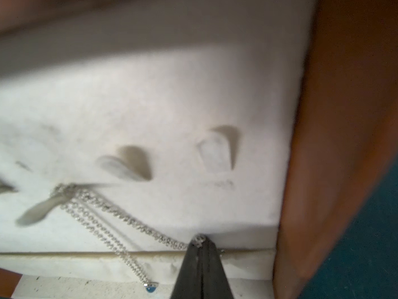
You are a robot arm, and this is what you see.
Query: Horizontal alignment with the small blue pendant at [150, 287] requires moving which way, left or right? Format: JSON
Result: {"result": "left"}
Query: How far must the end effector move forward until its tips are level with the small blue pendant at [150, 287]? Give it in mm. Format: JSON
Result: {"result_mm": 17}
